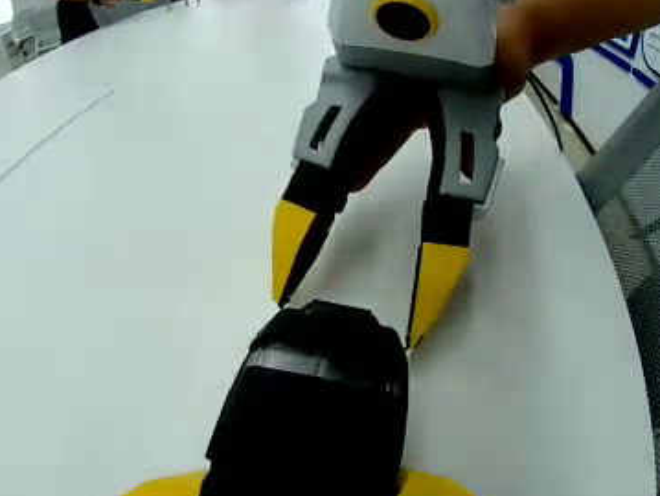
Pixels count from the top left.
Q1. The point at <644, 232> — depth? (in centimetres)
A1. 27.2

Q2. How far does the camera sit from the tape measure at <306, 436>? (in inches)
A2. 3.0

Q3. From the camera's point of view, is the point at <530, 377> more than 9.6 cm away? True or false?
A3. true

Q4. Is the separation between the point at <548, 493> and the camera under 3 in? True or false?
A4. false

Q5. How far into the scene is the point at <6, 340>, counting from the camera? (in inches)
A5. 6.9

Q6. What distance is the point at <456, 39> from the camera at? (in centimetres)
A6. 13.7

